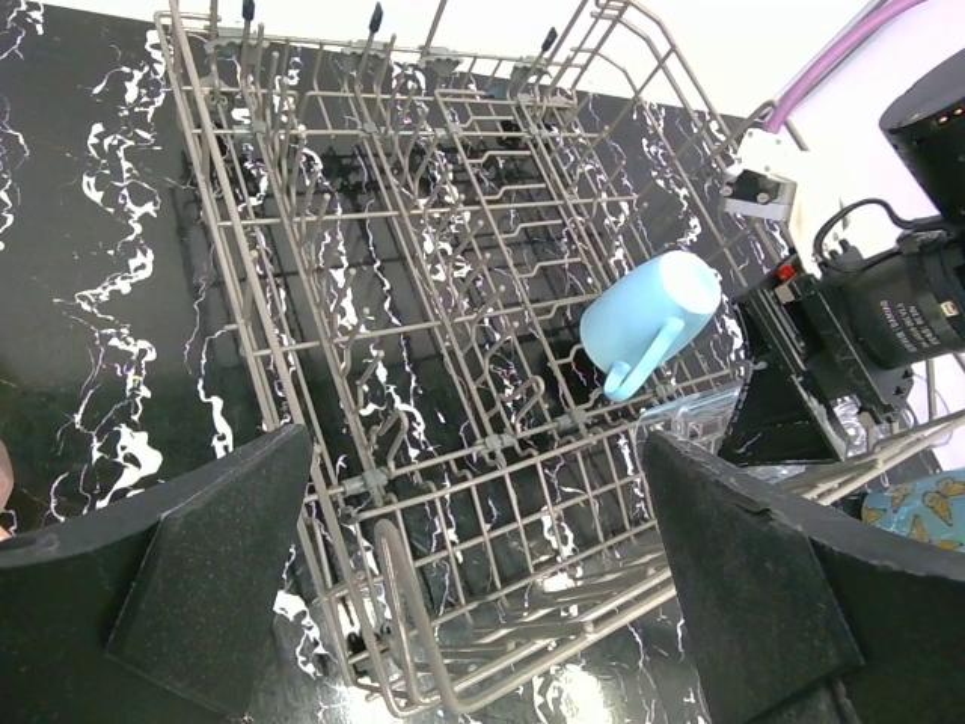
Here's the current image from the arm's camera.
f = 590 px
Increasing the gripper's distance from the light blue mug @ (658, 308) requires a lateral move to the left.
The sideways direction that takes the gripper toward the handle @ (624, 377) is right.
